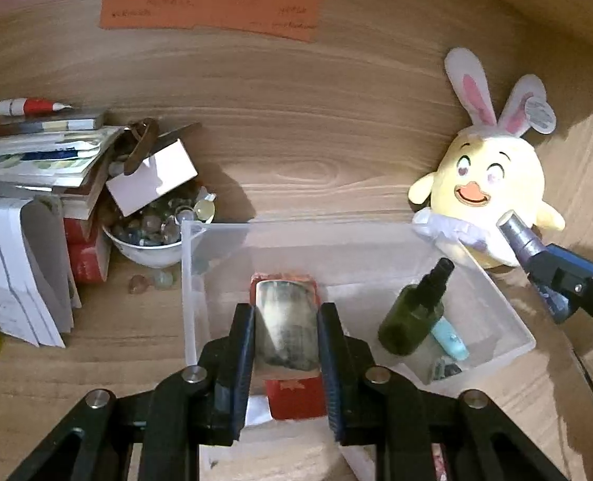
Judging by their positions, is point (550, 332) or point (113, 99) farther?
point (550, 332)

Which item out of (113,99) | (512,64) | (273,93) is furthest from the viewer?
(512,64)

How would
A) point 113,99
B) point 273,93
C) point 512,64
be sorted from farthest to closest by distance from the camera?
1. point 512,64
2. point 273,93
3. point 113,99

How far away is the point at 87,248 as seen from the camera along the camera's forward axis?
0.221m

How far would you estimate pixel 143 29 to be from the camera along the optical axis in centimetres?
21.7

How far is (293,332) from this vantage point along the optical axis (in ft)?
0.370

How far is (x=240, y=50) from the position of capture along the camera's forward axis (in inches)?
10.31

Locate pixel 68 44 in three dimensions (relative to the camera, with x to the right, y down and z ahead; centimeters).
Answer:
(-20.4, -17.5, 19.5)

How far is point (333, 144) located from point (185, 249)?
225 mm

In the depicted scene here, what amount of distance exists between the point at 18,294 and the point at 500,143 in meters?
0.483

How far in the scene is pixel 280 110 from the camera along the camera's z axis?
0.316m

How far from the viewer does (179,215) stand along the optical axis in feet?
0.872

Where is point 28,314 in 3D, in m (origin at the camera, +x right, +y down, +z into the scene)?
(-0.195, 0.056, 0.171)

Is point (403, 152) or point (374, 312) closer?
point (374, 312)

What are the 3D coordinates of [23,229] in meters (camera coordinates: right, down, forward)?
(-0.155, -0.005, 0.135)

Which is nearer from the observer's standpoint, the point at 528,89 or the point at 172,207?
the point at 172,207

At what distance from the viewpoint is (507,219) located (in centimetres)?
19.4

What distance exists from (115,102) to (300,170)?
217 millimetres

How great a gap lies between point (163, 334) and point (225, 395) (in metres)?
0.197

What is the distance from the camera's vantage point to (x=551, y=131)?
30.8 centimetres

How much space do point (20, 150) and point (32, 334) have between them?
0.456 ft

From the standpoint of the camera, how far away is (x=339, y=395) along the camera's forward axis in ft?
0.239

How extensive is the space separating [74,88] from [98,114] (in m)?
0.045
